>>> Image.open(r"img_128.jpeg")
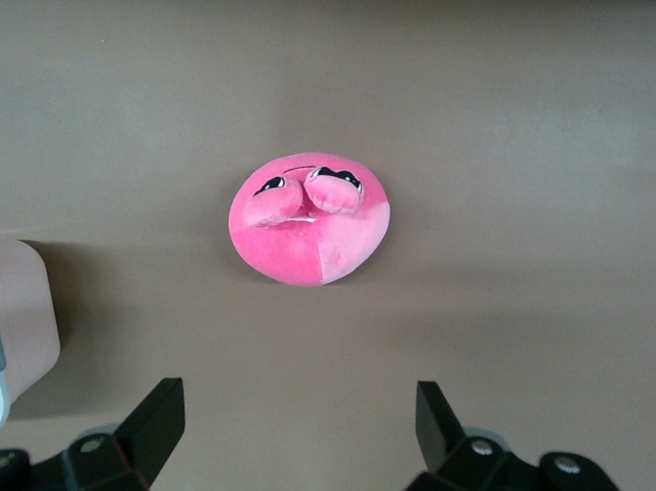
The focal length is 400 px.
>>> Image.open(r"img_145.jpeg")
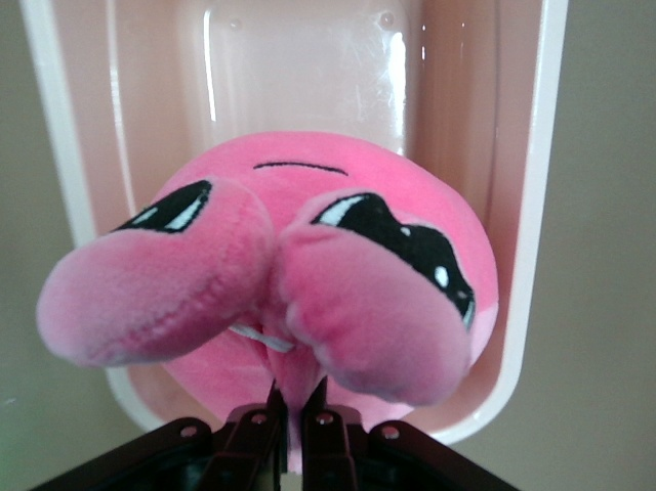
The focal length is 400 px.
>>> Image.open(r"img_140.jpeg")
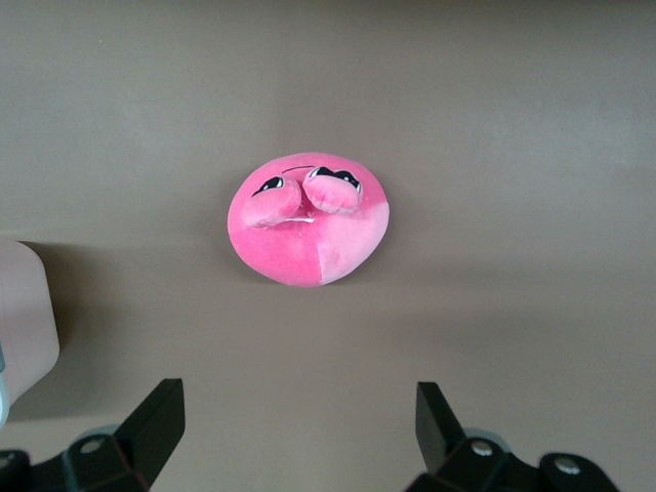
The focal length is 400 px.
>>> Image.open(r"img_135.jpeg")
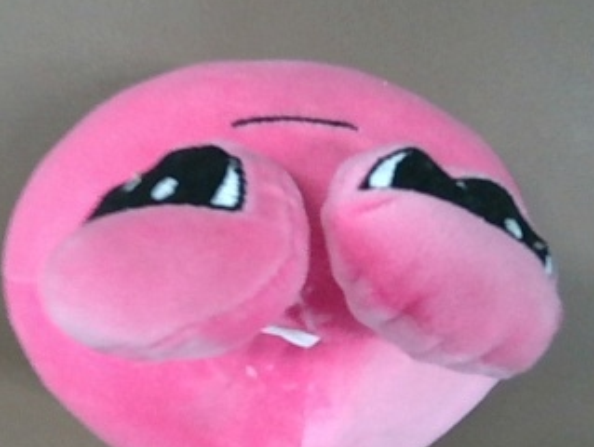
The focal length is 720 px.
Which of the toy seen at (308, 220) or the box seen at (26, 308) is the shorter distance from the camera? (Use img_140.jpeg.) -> The toy.
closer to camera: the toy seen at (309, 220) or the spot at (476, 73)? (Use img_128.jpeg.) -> The toy seen at (309, 220).
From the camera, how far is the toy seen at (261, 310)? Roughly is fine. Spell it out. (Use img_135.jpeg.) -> Fourteen centimetres.
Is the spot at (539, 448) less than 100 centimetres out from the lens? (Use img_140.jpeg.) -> Yes.
